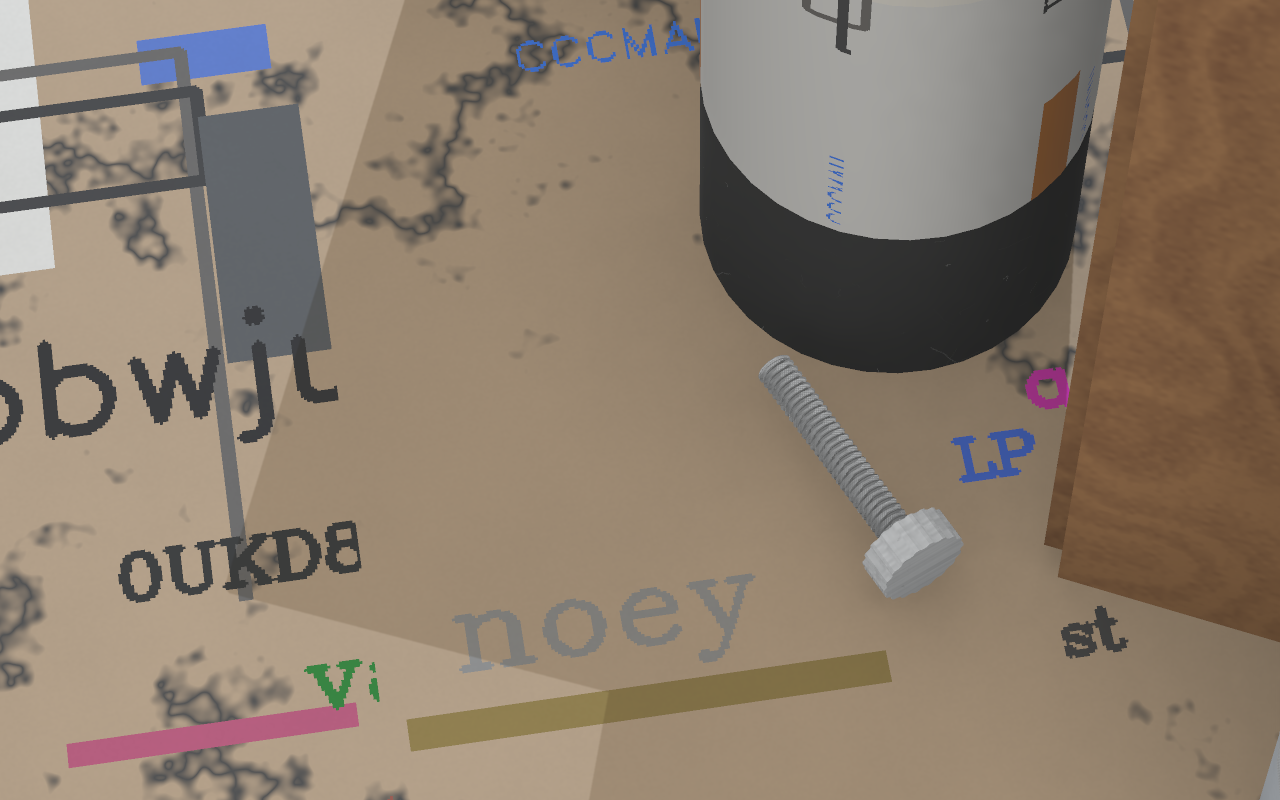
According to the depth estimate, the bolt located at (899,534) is 0.616m from the camera.
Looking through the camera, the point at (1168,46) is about 0.501m away.
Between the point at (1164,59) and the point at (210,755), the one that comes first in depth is the point at (1164,59).
